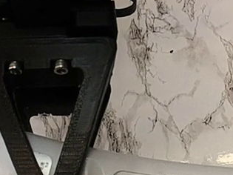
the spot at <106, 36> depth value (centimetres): 11
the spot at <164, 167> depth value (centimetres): 11
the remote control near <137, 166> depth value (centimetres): 11
